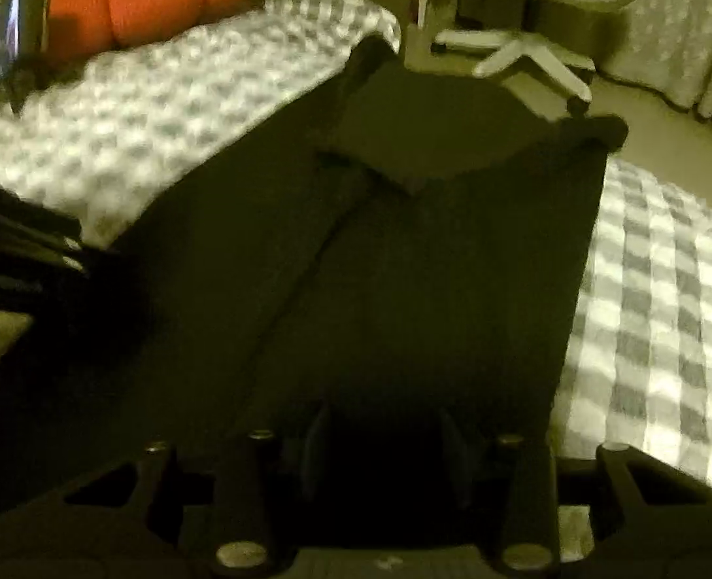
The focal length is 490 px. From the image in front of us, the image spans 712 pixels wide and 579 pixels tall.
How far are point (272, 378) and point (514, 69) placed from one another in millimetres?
1509

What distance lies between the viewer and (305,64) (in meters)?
0.40

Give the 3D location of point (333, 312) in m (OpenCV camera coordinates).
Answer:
(-0.009, 0.009, 0.195)

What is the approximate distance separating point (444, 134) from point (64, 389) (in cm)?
24.8

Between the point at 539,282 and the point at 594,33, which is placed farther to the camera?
the point at 594,33

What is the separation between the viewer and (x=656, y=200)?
276 millimetres

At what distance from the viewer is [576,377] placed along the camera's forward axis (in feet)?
0.60

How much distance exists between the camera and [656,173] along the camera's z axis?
3.511 feet

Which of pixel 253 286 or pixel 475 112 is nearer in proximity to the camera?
pixel 253 286

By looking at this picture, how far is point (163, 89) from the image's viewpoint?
345 mm

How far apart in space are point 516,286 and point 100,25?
50.4cm

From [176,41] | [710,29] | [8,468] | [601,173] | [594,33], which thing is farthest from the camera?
[594,33]

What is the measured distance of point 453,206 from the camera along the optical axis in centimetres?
23.6

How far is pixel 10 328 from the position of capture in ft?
0.64

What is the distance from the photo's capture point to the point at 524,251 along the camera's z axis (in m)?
0.21

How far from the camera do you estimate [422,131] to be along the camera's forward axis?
28.5 cm

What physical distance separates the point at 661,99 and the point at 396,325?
5.811 ft

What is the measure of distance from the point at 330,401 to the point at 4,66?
0.47 meters

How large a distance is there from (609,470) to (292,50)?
1.516ft

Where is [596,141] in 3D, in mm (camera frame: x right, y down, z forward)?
(173, -108, 310)

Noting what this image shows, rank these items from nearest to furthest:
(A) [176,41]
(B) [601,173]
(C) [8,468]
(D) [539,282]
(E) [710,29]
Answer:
(C) [8,468] → (D) [539,282] → (B) [601,173] → (A) [176,41] → (E) [710,29]

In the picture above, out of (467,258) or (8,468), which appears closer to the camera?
(8,468)

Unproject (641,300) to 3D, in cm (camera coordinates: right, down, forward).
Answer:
(14.2, 0.5, 21.2)
